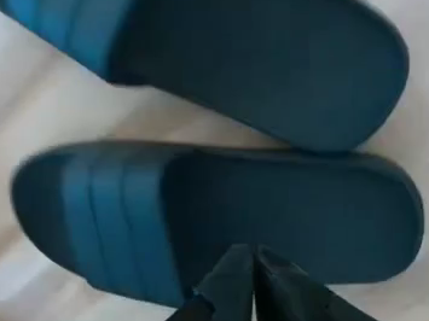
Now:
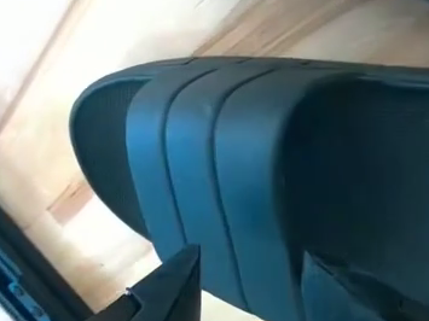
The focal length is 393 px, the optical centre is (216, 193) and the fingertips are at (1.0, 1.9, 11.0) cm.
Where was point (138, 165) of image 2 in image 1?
[72, 212]
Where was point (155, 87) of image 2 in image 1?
[78, 160]
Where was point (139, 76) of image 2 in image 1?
[63, 153]
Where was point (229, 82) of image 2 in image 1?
[126, 156]
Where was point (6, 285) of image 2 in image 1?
out of view
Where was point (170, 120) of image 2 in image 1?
[95, 178]
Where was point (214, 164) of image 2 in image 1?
[124, 207]
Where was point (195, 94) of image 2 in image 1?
[109, 161]
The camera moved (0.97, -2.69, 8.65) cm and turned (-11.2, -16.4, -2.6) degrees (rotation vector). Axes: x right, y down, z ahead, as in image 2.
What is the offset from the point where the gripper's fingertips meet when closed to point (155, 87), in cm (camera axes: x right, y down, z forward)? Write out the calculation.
Match in image 1: (78, 160)
Lens distortion: small
With the camera's turn undone = (78, 160) rotated by (11.2, 16.4, 2.6) degrees = (197, 80)
Disparity in x = 197 - 155 = 42 px
Pixels from centre = 197 - 216 = -19 px
Depth = (focal length × move right - pixels from centre × move ahead) / disparity = (393 × 0.97 - (-19) × 8.65) / 42 = (381.21 - (-164.35)) / 42 = 545.56 / 42 = 13.0 cm
Right of the camera = (x - centre x) × depth / focal length = (155 - 216) × 13.0 / 393 = -2.0 cm
Down from the camera = (y - centre y) × depth / focal length = (87 - 193) × 13.0 / 393 = -3.5 cm
Offset = (right, down, depth) - fingertips = (-2.0, -3.5, 13.0) - (1.0, 1.9, 11.0) = (-3.0, -5.4, 2.0) cm
Would closing now pinch that exact spot? no
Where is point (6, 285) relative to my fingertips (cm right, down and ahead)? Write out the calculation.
Match in image 1: out of view, so can't triangulate
Depth ≈ 29.6 cm
Right of the camera = (x - centre x) × depth / focal length = (6 - 216) × 29.6 / 393 = -15.8 cm
Down from the camera = (y - centre y) × depth / focal length = (285 - 193) × 29.6 / 393 = 6.9 cm
Offset = (right, down, depth) - fingertips = (-15.8, 6.9, 29.6) - (1.0, 1.9, 11.0) = (-16.8, 5.0, 18.6) cm
Would closing now pinch that exact spot? no
